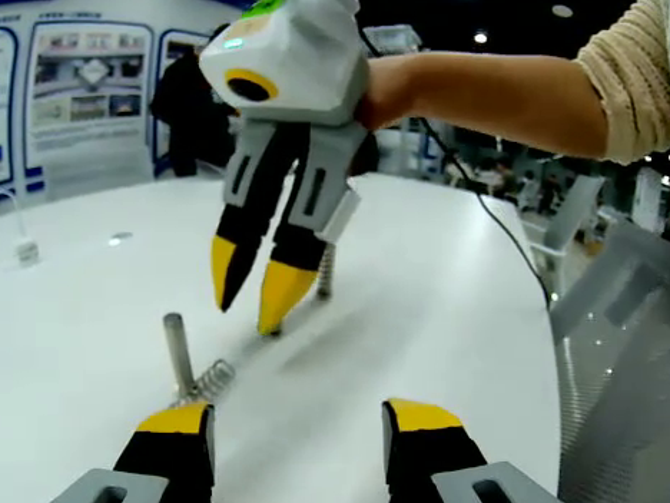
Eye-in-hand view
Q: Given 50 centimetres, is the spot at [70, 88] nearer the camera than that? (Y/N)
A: N
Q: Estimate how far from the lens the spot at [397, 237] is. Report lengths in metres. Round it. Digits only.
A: 0.54
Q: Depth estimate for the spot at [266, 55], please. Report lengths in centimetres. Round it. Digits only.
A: 11
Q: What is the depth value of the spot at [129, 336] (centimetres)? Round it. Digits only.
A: 20
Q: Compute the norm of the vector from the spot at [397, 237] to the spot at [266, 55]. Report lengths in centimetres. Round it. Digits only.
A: 46
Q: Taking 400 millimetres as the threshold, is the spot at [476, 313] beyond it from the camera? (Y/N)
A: N
